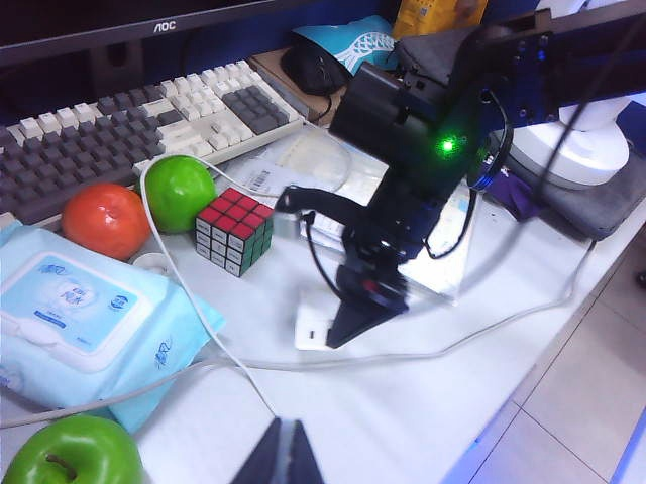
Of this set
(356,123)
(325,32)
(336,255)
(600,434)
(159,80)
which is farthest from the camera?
(600,434)

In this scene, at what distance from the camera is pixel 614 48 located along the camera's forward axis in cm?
28.1

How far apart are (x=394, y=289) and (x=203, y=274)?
219 millimetres

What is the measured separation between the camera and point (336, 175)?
617mm

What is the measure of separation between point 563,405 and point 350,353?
45.05 inches

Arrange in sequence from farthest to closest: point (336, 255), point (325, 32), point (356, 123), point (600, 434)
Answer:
point (600, 434) → point (325, 32) → point (336, 255) → point (356, 123)

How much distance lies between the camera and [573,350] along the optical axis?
4.807 ft

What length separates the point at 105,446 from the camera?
0.960 ft

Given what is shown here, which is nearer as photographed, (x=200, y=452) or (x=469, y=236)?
(x=200, y=452)

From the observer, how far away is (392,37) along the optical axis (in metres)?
0.851

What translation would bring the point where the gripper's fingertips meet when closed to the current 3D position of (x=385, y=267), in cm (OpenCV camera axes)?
(5.2, -1.8, 27.4)

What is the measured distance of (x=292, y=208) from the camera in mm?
381

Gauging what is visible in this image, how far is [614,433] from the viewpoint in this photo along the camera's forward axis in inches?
51.12

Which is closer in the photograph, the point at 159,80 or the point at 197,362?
the point at 197,362

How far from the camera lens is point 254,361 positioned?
1.395 ft

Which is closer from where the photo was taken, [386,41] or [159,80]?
[159,80]

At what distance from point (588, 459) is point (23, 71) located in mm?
1475

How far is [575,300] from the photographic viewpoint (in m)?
0.553

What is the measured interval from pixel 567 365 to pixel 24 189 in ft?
4.848

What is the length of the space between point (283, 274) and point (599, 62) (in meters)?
0.340

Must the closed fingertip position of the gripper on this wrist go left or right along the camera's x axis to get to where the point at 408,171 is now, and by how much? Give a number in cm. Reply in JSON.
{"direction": "right", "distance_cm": 6.9}

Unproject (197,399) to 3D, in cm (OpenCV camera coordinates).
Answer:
(-11.4, 13.4, 39.2)

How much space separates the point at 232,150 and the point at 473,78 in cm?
34.0

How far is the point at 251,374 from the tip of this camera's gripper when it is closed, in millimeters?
337

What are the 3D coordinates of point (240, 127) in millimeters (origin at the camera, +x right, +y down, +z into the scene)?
(-118, -150, 595)

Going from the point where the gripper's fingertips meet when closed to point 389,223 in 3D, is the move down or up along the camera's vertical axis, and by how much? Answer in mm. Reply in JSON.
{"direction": "up", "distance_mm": 54}

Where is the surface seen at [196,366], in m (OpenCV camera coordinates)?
(-0.120, 0.109, 0.406)
